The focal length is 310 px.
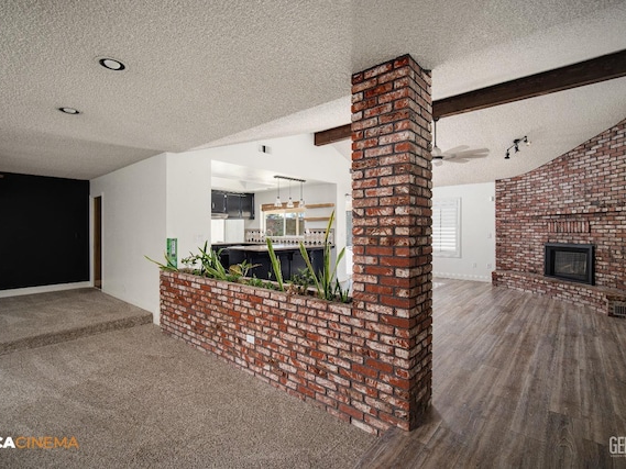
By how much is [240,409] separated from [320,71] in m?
2.57

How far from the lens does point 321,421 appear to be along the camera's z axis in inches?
86.6

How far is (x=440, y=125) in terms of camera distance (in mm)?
5343

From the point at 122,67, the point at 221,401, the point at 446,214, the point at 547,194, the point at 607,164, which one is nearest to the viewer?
the point at 122,67

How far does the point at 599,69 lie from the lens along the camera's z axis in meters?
3.21

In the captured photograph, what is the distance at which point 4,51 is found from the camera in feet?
5.85

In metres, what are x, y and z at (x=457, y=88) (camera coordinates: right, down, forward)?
(1.31, -1.34, 2.91)

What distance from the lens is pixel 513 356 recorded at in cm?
329

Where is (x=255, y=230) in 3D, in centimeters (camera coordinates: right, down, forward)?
(-187, -14, 998)

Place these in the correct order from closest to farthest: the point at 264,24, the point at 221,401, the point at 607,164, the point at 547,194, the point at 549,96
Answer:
the point at 264,24 < the point at 221,401 < the point at 549,96 < the point at 607,164 < the point at 547,194

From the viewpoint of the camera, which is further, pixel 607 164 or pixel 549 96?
pixel 607 164

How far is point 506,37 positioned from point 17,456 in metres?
3.88

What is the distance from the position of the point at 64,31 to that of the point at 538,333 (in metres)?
5.38

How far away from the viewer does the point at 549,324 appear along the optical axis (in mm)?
4441

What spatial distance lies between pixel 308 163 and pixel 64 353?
5.35 m

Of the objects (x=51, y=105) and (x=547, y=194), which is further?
(x=547, y=194)

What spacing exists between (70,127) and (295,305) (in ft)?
10.1

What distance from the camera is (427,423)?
2.08 metres

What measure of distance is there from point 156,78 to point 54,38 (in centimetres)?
61

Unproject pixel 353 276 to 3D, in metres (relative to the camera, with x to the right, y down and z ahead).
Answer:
(0.29, 0.30, 2.27)

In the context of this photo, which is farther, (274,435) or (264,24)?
(274,435)

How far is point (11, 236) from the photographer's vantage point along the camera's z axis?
563 centimetres

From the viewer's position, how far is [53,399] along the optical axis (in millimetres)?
2463
